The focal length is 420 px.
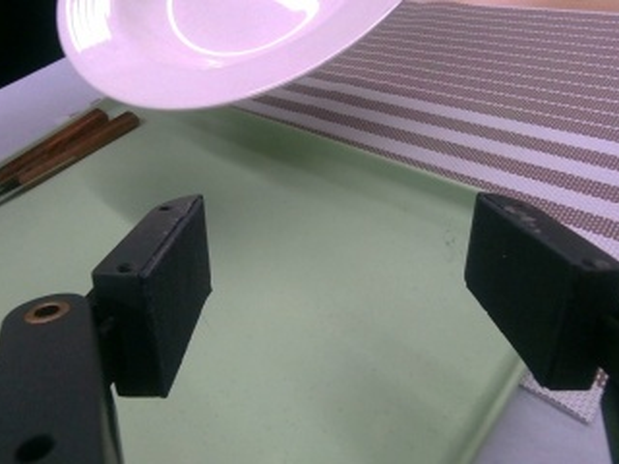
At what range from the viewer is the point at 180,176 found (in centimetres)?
27.9

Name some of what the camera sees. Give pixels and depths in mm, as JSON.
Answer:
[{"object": "plate", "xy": [211, 43], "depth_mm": 247}, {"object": "tray", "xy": [306, 290], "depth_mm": 192}]

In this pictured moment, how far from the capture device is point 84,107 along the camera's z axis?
1.321 ft

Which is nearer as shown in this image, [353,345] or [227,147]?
[353,345]

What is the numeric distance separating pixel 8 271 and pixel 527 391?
0.28 metres

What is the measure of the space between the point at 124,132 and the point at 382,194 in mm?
227

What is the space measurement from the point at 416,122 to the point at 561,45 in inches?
5.11

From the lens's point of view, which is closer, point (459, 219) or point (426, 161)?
point (459, 219)

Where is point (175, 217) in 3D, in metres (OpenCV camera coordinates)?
(-0.030, -0.003, 0.093)

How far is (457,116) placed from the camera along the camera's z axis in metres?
0.26

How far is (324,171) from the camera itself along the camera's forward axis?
24.9cm

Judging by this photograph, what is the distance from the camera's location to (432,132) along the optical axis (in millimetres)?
258

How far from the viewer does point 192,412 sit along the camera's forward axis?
0.538 ft

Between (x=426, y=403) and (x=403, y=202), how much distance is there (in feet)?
0.34

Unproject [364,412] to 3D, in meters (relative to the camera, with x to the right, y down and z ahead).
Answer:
(0.020, 0.064, 0.149)

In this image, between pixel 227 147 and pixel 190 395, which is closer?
pixel 190 395

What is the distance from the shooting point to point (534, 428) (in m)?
0.14

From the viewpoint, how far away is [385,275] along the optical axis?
7.42 inches
